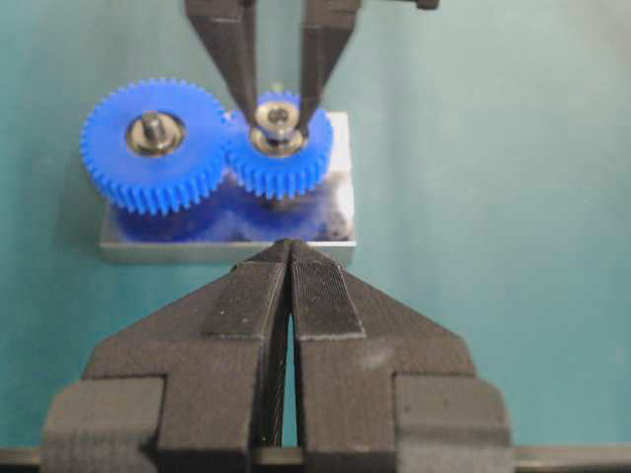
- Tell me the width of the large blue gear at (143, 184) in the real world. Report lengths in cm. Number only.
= 7.8
